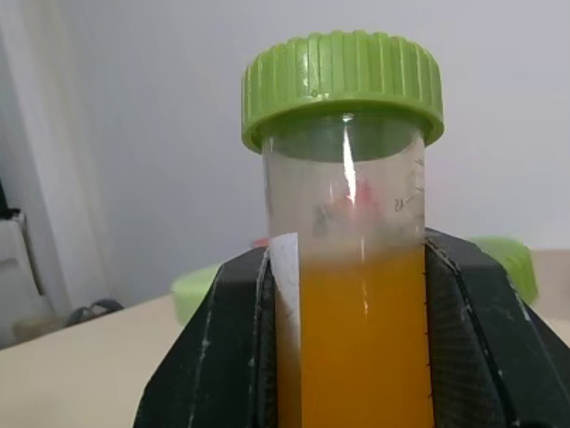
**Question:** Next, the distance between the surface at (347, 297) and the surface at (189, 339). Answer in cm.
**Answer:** The distance is about 2.3 centimetres.

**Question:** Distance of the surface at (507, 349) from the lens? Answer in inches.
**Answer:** 2.5 inches from the camera.

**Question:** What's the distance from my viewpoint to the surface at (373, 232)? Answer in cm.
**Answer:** That's 7.9 centimetres.

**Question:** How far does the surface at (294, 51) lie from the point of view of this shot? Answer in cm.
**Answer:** 8.0 centimetres from the camera.

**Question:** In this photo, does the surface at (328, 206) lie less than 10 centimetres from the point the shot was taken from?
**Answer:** yes

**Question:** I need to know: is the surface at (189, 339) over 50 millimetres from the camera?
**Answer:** yes

